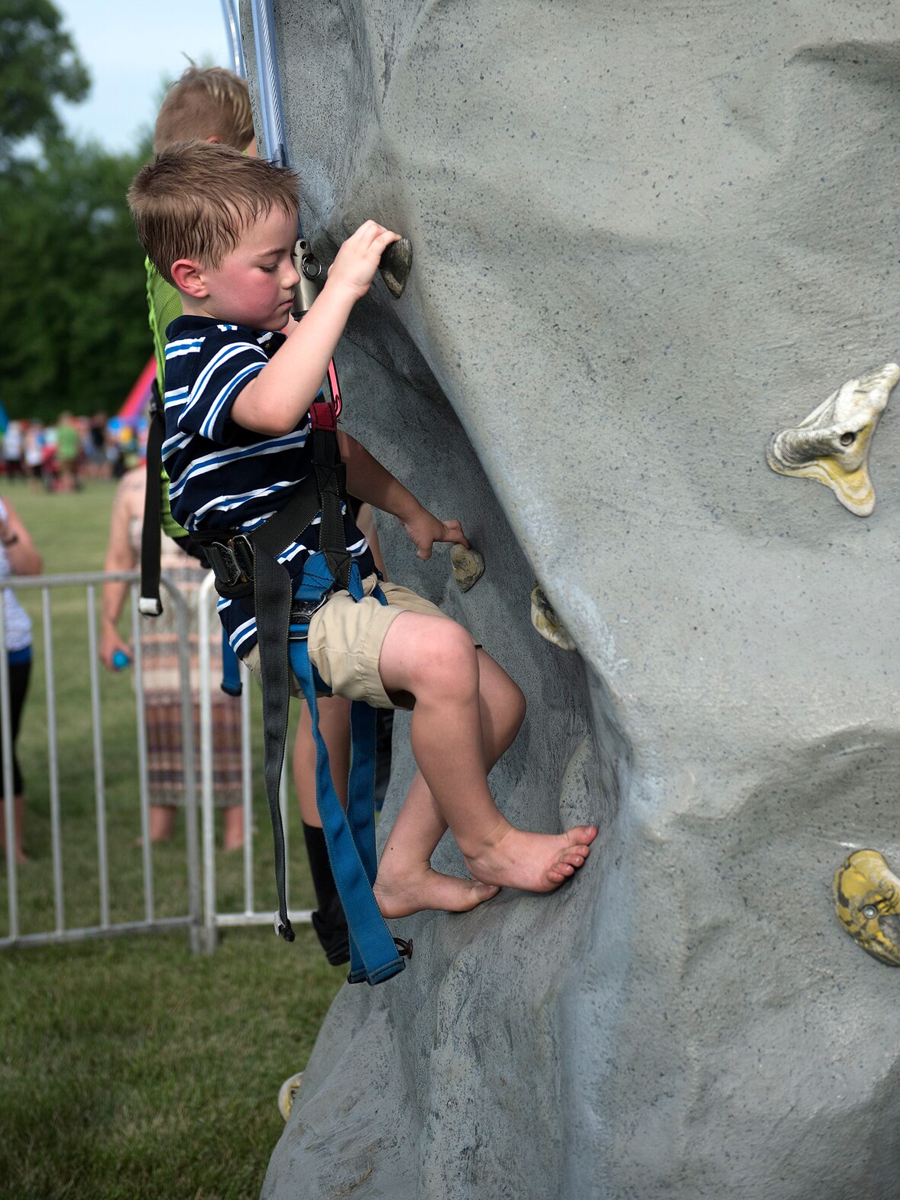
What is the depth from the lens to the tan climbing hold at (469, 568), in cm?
279.9
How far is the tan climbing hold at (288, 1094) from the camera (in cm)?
356.2
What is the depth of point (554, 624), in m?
2.191
